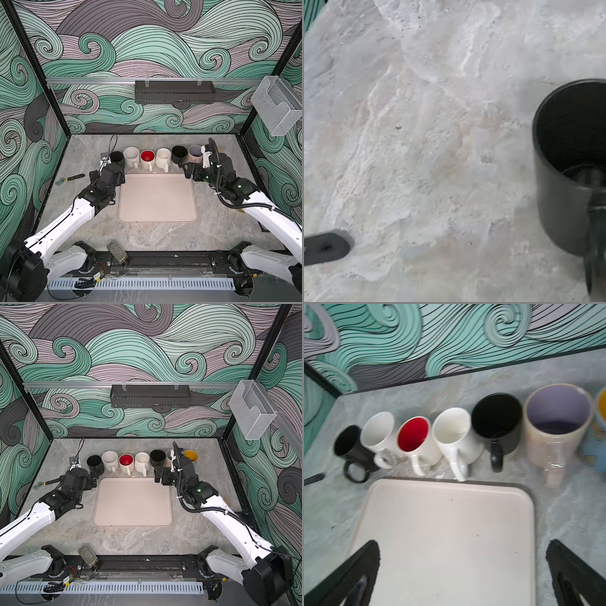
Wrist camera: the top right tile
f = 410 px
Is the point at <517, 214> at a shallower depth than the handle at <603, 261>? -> no
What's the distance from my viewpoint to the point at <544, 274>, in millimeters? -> 297 mm
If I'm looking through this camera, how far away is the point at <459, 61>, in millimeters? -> 442 mm
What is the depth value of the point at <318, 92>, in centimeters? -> 45.7 cm
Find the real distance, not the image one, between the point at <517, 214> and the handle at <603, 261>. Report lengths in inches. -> 4.5 in
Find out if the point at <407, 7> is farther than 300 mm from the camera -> yes
